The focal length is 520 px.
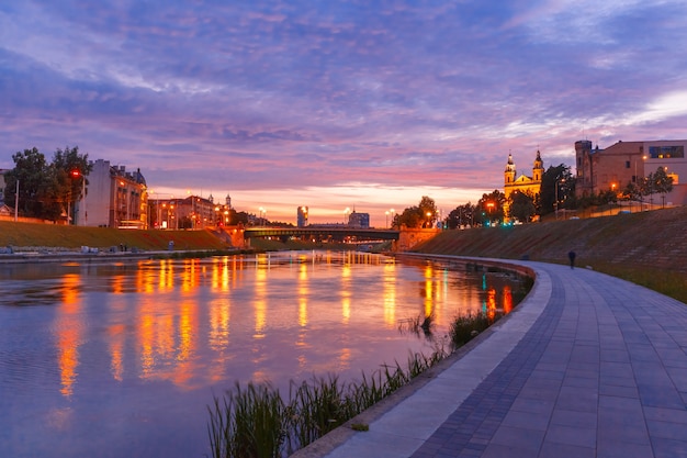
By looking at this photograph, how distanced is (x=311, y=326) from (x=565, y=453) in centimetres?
1359

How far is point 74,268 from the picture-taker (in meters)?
49.7

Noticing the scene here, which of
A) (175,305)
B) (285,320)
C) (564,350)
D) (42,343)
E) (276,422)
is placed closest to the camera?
(276,422)

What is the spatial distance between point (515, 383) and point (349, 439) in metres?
3.45

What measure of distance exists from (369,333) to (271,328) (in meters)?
3.42

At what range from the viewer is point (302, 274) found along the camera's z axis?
5156 centimetres

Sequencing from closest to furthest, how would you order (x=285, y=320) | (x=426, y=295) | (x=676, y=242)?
(x=285, y=320)
(x=426, y=295)
(x=676, y=242)

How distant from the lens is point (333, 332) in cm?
1748

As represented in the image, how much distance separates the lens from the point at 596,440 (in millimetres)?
5828

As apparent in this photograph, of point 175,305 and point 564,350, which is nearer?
point 564,350

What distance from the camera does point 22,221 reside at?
79.7 m

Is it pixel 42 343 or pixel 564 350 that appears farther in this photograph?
pixel 42 343

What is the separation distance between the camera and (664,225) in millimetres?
48281

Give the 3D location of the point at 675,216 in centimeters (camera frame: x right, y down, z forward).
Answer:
(3115, -113, 4862)

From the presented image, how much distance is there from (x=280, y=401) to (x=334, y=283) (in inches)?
1199

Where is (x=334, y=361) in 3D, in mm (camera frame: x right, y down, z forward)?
(-239, 3397, 13258)

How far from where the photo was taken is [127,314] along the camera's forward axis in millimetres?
20797

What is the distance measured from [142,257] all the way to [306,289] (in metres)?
51.7

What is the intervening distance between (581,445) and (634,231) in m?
53.5

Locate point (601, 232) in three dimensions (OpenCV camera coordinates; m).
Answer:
(29.16, 0.37, 58.47)

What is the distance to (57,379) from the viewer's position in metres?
11.5

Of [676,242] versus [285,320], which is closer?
[285,320]

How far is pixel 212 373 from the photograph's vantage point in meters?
12.2
